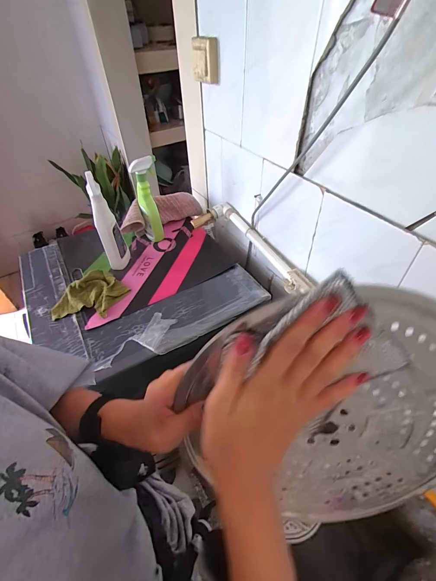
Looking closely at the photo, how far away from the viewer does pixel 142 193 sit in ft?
2.609

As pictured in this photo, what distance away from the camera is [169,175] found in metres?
2.011

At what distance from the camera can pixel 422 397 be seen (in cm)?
24.8

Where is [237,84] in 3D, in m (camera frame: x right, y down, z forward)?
(0.047, -0.488, 0.654)

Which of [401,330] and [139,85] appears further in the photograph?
[139,85]

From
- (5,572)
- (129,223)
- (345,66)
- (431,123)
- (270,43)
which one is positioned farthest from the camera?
(129,223)

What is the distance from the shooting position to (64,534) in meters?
0.204

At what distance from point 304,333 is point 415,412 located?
0.487 ft

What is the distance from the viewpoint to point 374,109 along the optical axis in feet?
1.373

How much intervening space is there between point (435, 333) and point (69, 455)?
1.059 ft

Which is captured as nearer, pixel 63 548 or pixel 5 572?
pixel 5 572

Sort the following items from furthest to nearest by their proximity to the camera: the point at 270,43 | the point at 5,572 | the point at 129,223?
1. the point at 129,223
2. the point at 270,43
3. the point at 5,572

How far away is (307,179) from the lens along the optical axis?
0.568 meters

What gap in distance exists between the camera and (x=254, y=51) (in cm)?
52.4

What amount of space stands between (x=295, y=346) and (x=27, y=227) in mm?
2165

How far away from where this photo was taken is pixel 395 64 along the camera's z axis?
37.5 cm

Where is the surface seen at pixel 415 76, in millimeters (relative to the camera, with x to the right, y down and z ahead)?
(256, -278, 360)

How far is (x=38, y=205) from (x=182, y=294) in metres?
1.669

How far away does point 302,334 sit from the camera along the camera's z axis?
0.684ft

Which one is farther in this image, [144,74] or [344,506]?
[144,74]

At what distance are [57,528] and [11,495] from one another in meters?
0.043

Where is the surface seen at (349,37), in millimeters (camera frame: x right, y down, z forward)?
(194, -374, 409)

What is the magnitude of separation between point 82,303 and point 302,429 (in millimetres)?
623
